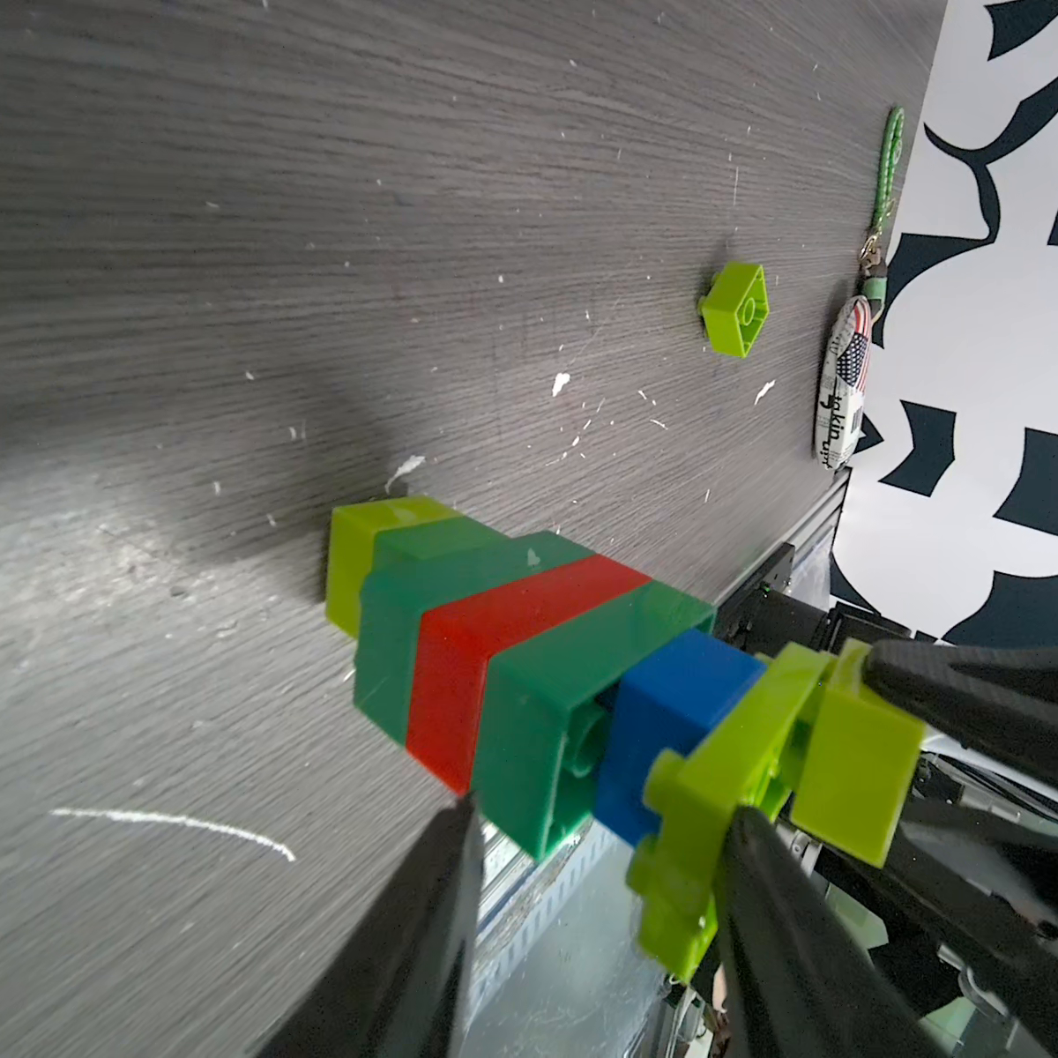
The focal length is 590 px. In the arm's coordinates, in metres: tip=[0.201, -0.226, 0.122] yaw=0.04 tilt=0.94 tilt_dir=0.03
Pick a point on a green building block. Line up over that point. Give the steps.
Green building block: at (512, 659)
Where the gripper would land: (533, 806)
Offset right in the picture: about 0.013 m (measured parallel to the ground, though from here the point appears left of the landing spot)
Offset up in the picture: about 0.014 m
Picture right, in the arm's axes = (cos(yaw), sin(yaw)) = (cos(0.04), sin(0.04)) = (0.999, 0.040)
Picture up, in the arm's axes = (-sin(yaw), cos(yaw)) = (-0.040, 0.999)
Move = offset right * picture right + offset up * picture up = 0.013 * (0.999, 0.040) + 0.014 * (-0.040, 0.999) = (0.012, 0.015) m
Goal = tip + move = (0.201, -0.226) + (0.012, 0.015) = (0.213, -0.211) m
Length of the move = sqrt(0.012^2 + 0.015^2) = 0.019 m
Lined up before moving (within 0.02 m)? 0.019 < 0.02, so yes
